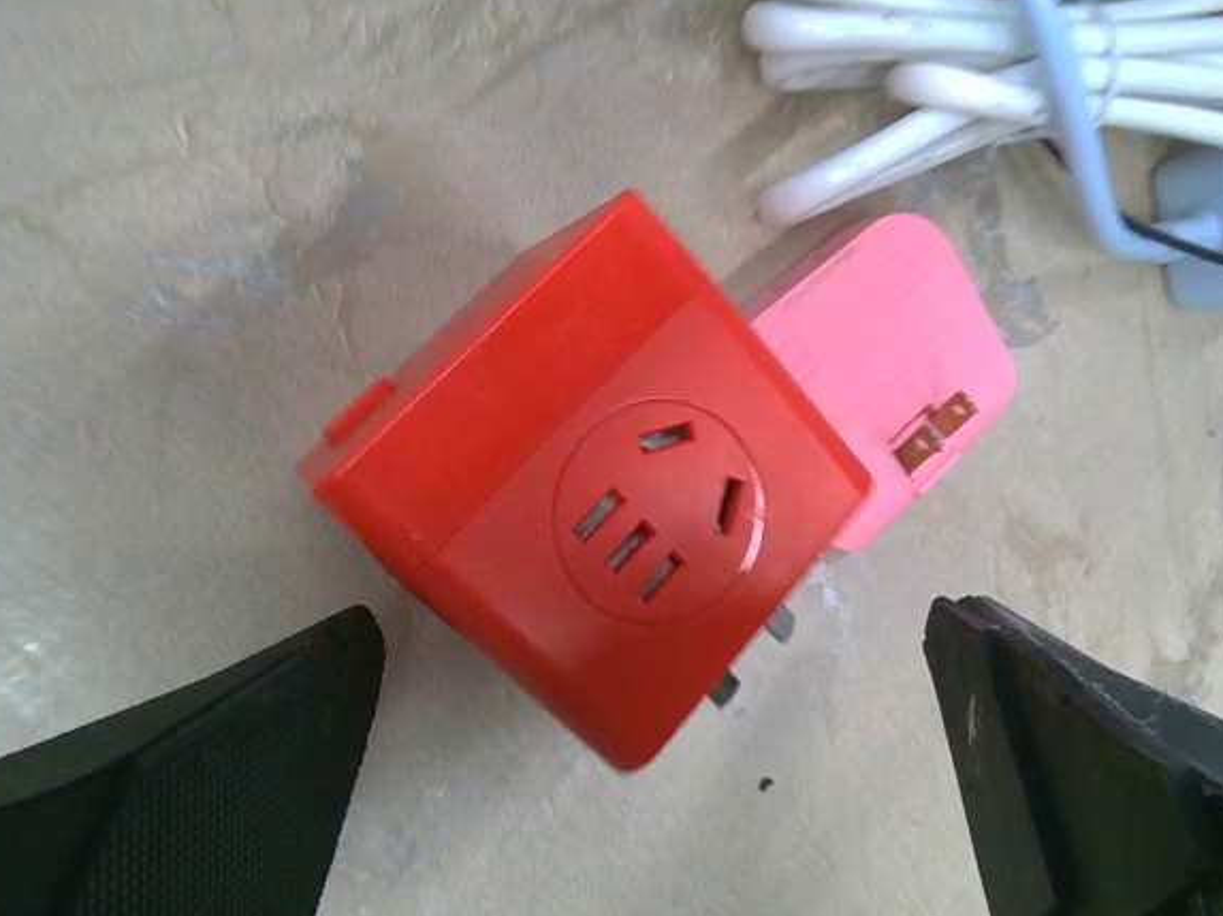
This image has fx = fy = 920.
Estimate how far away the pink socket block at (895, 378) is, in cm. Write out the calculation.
True size ≈ 5.6 cm
Edges: (842, 234), (934, 481)
Size in pixels = √((934 - 842)² + (481 - 234)²) = 264 px
Distance from the camera = focal length · true size / size in pixels = 920 · 5.6 / 264 = 19.5 cm
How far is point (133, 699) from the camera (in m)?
0.149
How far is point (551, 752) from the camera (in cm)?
18.1
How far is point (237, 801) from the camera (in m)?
0.102
